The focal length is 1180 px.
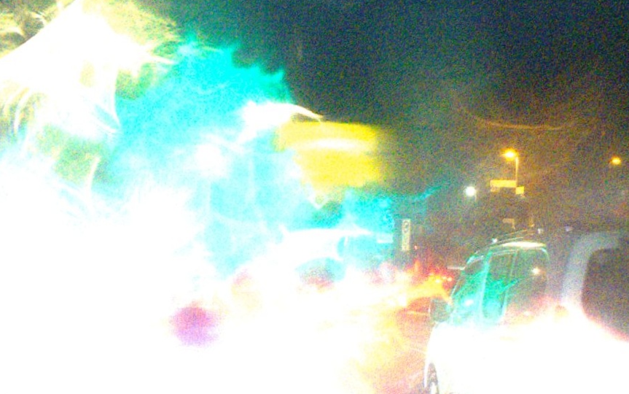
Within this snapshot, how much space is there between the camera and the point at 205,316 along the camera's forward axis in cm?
607

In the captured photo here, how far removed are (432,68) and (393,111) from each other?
205 centimetres

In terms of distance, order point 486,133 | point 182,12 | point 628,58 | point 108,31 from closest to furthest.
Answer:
point 182,12 → point 628,58 → point 108,31 → point 486,133

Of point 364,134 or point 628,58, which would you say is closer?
point 628,58

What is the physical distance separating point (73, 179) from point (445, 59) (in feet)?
92.3

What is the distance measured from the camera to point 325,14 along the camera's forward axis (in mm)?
43355

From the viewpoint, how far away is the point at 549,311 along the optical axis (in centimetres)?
766

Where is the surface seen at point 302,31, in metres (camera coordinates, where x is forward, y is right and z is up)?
(43.43, -0.44, 5.77)

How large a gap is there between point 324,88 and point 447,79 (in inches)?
176

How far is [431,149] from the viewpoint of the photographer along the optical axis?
3974cm

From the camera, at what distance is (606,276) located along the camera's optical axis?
707cm

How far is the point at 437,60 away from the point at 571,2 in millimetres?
36801

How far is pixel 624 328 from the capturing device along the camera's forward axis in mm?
7000

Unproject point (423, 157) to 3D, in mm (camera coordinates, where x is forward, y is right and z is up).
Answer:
(43730, 4001, 1344)

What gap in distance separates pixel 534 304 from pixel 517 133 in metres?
35.6

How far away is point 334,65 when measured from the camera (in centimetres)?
4359

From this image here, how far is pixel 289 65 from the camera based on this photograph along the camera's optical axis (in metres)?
43.4

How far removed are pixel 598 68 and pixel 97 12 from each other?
11248mm

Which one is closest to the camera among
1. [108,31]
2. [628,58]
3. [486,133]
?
[628,58]

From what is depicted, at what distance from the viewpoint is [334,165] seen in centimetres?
4374

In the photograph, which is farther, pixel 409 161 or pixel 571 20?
pixel 409 161

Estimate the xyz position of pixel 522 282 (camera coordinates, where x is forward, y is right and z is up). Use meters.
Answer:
(8.61, 1.50, -0.59)
